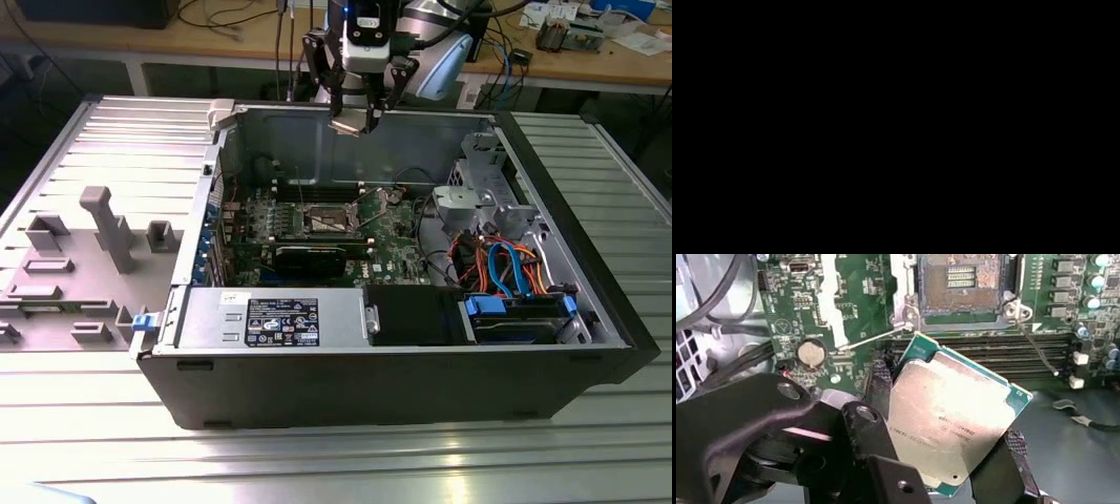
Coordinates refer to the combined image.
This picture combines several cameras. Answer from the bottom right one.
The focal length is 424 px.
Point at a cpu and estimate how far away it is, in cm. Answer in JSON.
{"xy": [951, 419], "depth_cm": 14.4}
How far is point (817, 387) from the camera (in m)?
0.344
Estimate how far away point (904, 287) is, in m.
0.289
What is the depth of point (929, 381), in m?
0.137
